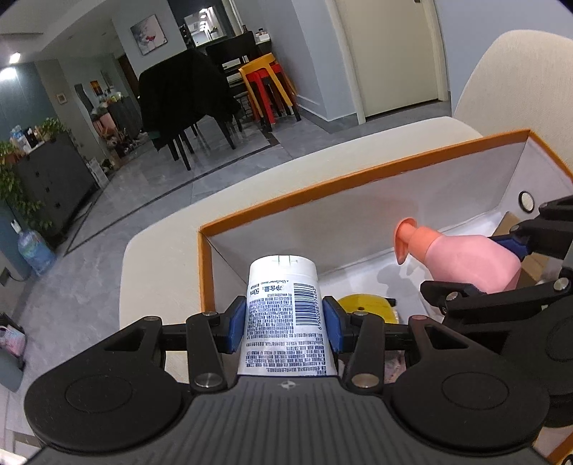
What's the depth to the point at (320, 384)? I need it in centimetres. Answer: Estimated at 6.0 cm.
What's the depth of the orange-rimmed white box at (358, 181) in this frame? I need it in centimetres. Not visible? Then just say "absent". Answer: Close to 16.8 cm.
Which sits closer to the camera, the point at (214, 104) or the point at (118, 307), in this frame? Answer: The point at (118, 307) is nearer.
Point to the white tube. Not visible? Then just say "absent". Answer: (287, 315)
